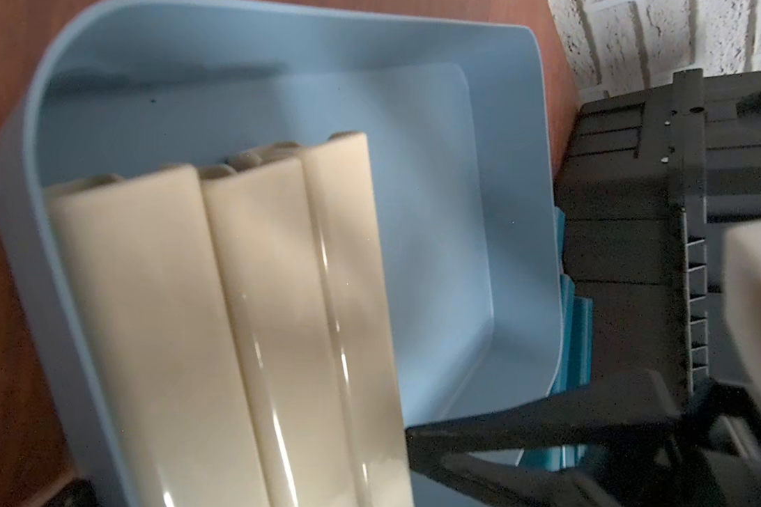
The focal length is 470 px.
To grasp the light blue storage box near (250,83), the jaws have to slide left.
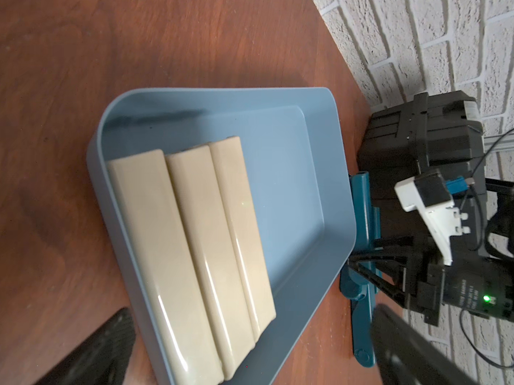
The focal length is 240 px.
To grasp the storage box near (288,177), the jaws have to slide right.
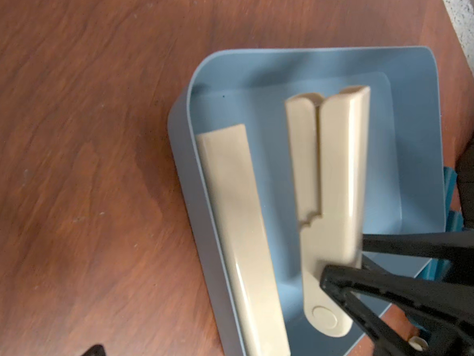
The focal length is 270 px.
To grasp the round pivot near (324,318), the jaws have to slide right.
